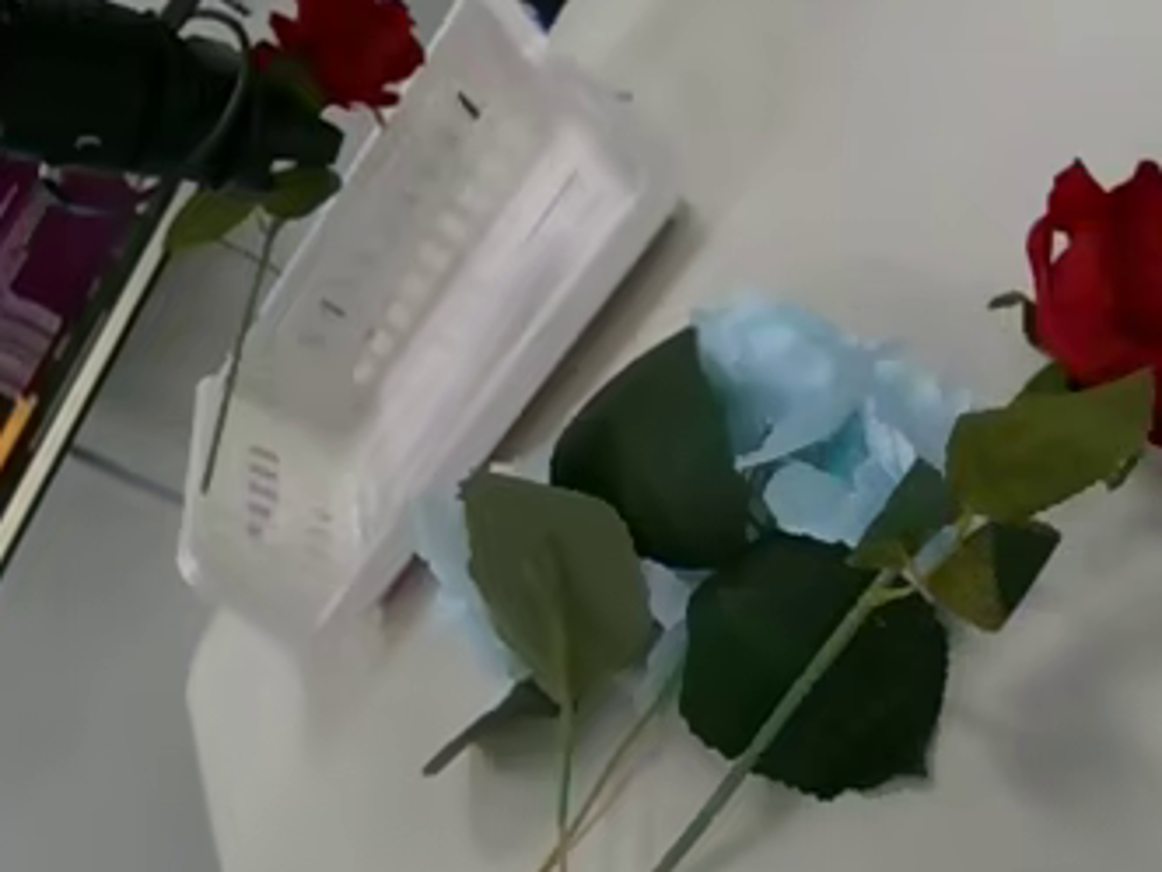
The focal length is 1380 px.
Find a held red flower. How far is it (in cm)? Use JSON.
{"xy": [348, 40], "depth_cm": 74.4}
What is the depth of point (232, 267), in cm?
232.8
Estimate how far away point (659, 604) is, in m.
0.563
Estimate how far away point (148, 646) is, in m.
2.502
